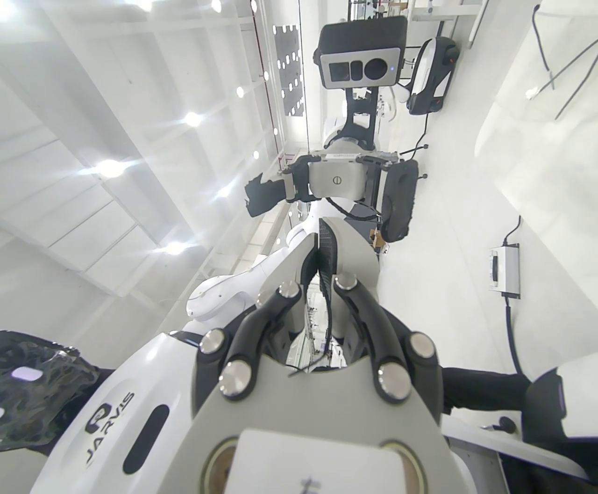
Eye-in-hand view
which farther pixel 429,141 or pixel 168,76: pixel 168,76
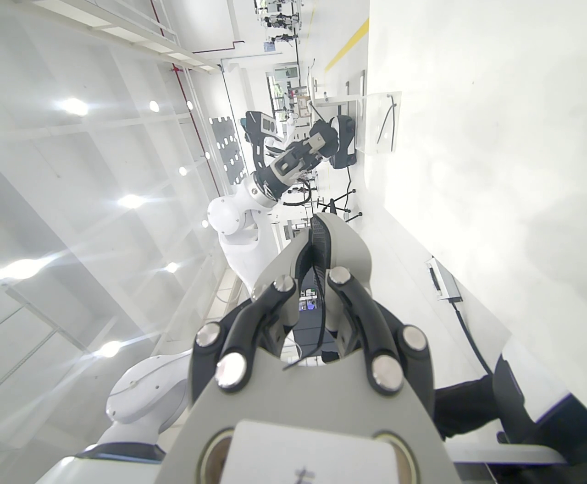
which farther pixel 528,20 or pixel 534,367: pixel 534,367
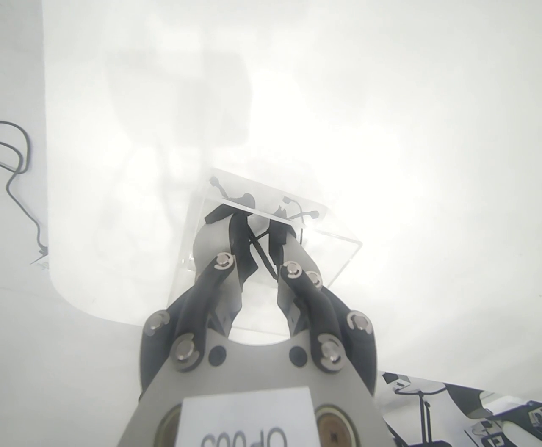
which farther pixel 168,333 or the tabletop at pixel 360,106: tabletop at pixel 360,106
